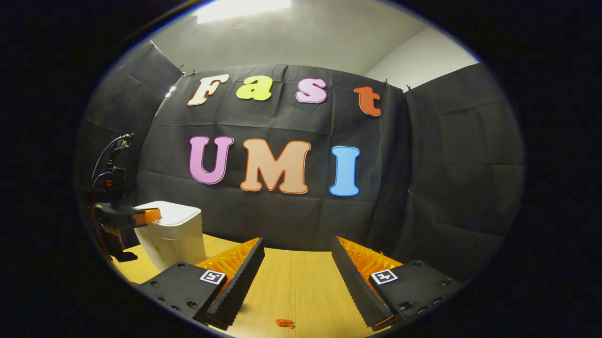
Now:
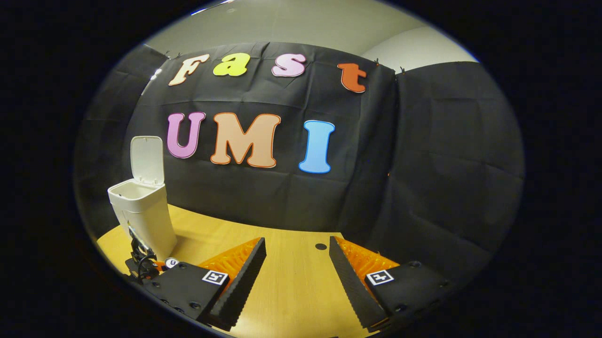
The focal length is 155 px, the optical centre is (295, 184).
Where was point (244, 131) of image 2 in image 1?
[276, 158]
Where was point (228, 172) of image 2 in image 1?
[259, 198]
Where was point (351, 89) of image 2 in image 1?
[369, 113]
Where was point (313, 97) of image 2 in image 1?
[337, 123]
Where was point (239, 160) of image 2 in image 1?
[270, 187]
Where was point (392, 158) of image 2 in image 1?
[409, 176]
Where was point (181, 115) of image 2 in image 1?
[206, 139]
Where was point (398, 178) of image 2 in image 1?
[417, 193]
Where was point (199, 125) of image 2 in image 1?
[226, 150]
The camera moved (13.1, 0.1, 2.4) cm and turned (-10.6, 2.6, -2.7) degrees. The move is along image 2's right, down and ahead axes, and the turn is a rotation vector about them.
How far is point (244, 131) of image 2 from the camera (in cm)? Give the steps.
Match in image 1: (276, 158)
Lens distortion: too large to triangulate
Estimated depth ≈ 71.1 cm
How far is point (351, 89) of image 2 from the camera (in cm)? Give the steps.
Match in image 1: (369, 113)
Lens distortion: too large to triangulate
Estimated depth ≈ 69.9 cm
